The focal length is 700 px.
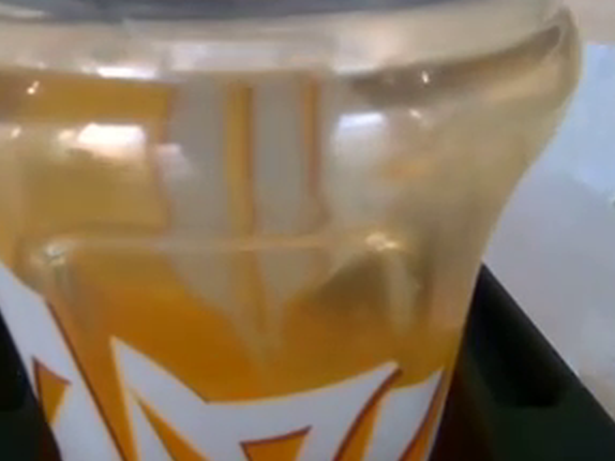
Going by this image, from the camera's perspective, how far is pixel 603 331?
160 millimetres

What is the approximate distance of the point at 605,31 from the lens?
0.418 metres

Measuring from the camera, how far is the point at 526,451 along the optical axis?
7.8 centimetres

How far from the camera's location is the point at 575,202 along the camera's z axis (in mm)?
159

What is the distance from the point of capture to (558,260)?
6.24 inches

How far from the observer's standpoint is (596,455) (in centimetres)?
7.9
